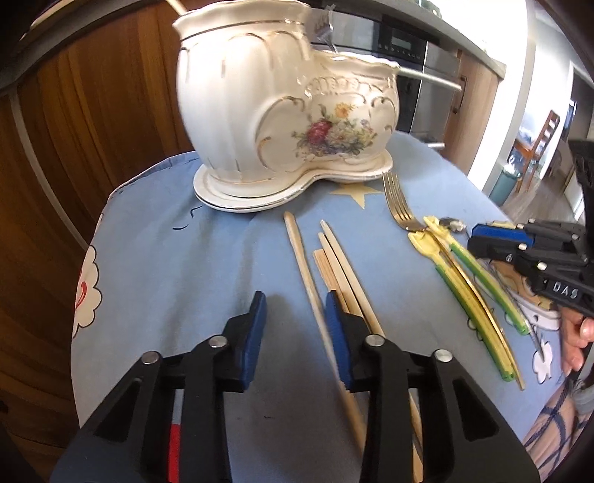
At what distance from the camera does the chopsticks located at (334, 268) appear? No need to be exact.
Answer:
14 centimeters
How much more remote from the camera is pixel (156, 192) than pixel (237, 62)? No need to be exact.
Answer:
10 centimeters
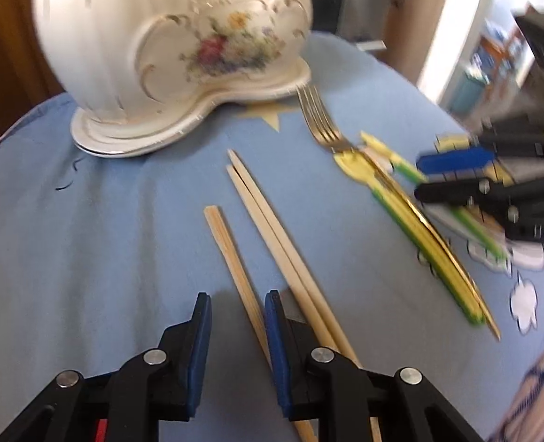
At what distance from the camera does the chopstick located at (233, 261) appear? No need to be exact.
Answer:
14 centimeters
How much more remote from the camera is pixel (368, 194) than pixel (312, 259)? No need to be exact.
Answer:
3 centimeters
